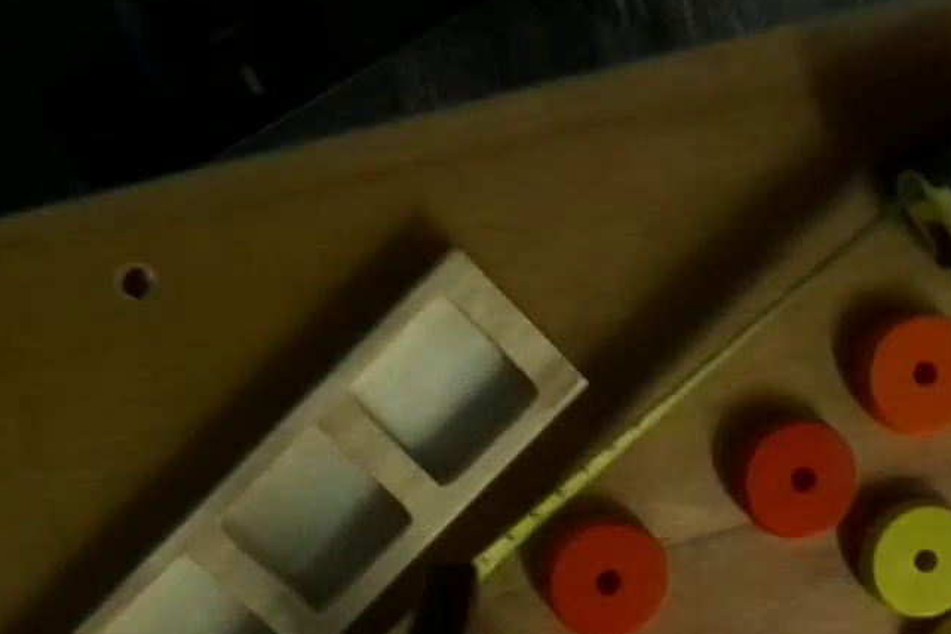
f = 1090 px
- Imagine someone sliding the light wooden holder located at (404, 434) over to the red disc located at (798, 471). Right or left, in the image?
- Right
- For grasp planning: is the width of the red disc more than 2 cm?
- Yep
